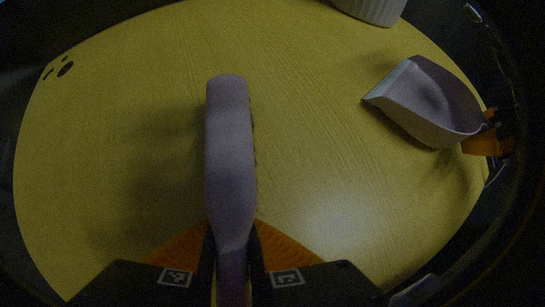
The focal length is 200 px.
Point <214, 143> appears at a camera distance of 12.0 cm.
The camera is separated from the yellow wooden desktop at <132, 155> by 16.1 cm.
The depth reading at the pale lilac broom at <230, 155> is 11.8 cm.
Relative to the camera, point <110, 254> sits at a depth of 11.9 cm.
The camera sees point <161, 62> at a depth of 20.5 cm.
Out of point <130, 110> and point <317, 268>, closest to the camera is point <317, 268>.
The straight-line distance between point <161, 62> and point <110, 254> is 28.5 cm.
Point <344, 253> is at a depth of 15.4 cm.
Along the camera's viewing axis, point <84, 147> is 15.0 cm out.
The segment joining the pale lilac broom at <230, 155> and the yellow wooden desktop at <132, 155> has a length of 12.4 cm.
